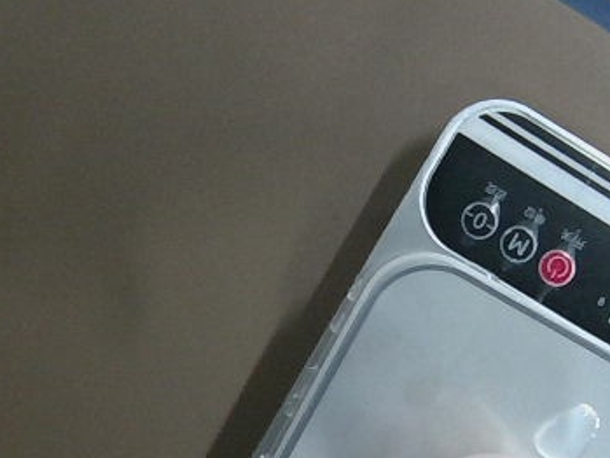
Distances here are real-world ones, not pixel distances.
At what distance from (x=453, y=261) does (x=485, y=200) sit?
0.088 feet

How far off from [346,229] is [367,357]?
46 millimetres

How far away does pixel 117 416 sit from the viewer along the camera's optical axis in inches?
10.46

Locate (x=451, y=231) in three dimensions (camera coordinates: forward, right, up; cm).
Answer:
(25.4, 4.6, -0.1)

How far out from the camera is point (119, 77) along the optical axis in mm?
271

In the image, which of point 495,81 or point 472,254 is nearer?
point 472,254

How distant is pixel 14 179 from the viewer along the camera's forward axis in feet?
0.881

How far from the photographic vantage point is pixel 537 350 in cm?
24.9

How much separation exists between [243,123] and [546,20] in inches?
4.25

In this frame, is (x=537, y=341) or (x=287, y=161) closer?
(x=537, y=341)

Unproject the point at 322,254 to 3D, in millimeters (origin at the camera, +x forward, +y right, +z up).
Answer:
(270, 6, -8)

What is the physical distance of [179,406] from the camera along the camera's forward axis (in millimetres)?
266

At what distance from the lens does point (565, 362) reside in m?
0.249

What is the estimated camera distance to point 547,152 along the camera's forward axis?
10.14 inches

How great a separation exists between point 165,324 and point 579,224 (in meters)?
0.137

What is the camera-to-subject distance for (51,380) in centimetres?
26.6

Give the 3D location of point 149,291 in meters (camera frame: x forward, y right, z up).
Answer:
(0.268, -0.050, -0.020)

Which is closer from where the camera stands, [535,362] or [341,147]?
[535,362]

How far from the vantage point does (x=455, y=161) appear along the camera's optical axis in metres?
0.256

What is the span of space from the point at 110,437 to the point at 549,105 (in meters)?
0.183
